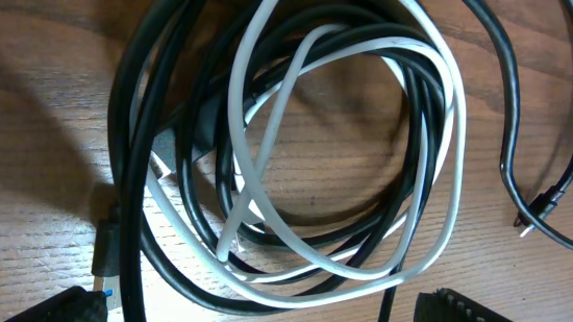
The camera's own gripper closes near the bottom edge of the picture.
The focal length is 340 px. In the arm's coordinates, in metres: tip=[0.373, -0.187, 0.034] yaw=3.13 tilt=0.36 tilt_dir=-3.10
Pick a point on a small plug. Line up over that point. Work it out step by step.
Small plug: pixel (543, 206)
Spot straight below the gripper: (221, 232)
Gap right in the image ~ 0.176 m
Gap up in the image ~ -0.014 m, after correcting for the viewing angle (in raw pixels, the point is above the landing spot)
Image right, in the arm's axes = (cos(yaw), sin(yaw)) = (cos(3.13), sin(3.13)) = (-1.000, 0.012)
Image up, in the arm's axes = (-sin(yaw), cos(yaw)) = (-0.012, -1.000)
Move = gap right * image right + gap up * image up = 0.176 * (-1.000, 0.012) + (-0.014) * (-0.012, -1.000) = (-0.176, 0.016) m
Goal = tip + move = (0.373, -0.187) + (-0.176, 0.016) = (0.197, -0.171) m
Length of the move = sqrt((-0.176)**2 + 0.016**2) = 0.177 m
Lined up already (within 0.02 m)? 0.177 >= 0.02, so no
